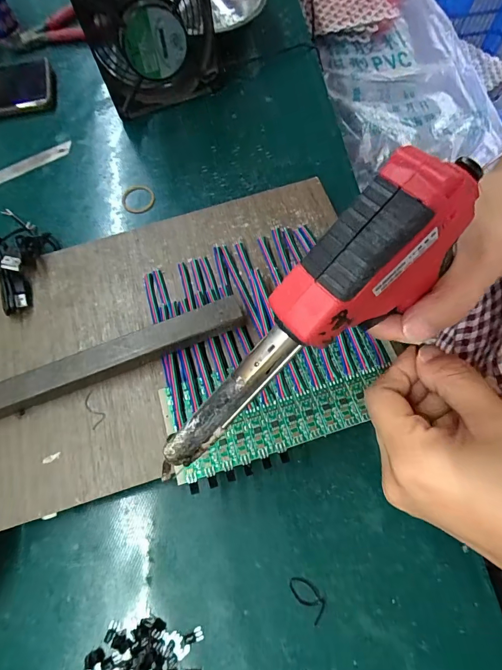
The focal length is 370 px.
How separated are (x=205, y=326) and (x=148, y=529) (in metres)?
0.15

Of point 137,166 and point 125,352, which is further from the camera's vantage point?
point 137,166

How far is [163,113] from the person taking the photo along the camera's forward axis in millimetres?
410

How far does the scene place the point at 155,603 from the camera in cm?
23.7

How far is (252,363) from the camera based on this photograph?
0.16 metres

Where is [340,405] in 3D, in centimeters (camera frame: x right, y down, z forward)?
(6.0, 4.7, 24.6)

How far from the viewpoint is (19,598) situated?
245 millimetres

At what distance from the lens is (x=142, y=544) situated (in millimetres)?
253

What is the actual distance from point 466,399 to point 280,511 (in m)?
0.15

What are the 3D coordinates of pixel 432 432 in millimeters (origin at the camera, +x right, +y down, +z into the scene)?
(80, 43, 162)

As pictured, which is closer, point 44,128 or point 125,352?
point 125,352

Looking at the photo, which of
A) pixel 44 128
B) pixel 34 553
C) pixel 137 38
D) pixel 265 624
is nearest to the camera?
pixel 265 624

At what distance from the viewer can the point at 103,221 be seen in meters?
0.36

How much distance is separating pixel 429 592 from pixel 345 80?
0.96 meters

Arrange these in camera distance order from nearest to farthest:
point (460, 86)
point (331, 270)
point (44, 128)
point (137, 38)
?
point (331, 270) → point (137, 38) → point (44, 128) → point (460, 86)

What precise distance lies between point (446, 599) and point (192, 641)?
16.0 cm

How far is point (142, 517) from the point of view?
0.848 feet

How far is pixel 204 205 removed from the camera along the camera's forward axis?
0.37 m

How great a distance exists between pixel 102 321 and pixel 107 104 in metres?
0.28

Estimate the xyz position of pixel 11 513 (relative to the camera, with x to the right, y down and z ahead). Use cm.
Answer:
(-15.3, 11.4, 23.5)

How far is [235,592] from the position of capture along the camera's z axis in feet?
0.78

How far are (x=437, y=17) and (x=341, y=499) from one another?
1203 millimetres

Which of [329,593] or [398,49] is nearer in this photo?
[329,593]
